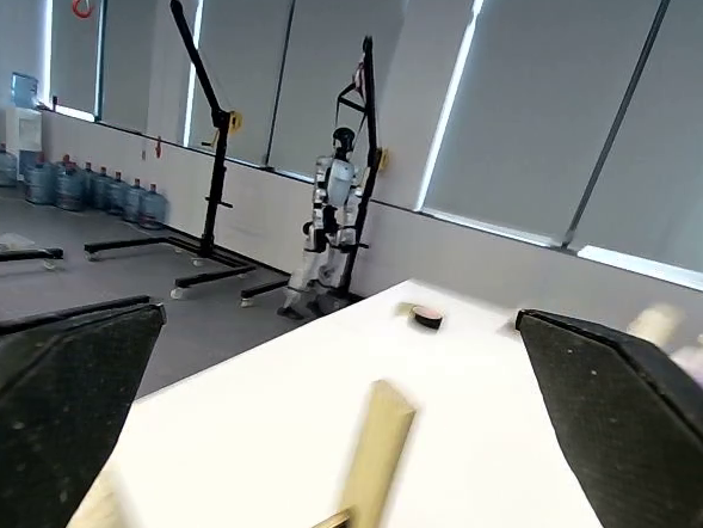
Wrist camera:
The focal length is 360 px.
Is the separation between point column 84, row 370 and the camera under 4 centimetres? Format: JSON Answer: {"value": false}
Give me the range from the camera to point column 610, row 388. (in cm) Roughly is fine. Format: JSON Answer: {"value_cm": 6}
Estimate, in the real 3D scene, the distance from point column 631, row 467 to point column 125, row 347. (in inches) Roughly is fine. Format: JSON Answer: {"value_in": 4}
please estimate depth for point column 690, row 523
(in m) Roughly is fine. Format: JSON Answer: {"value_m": 0.05}
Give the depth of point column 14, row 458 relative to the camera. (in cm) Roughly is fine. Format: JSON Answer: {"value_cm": 5}
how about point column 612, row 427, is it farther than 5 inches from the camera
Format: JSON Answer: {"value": false}
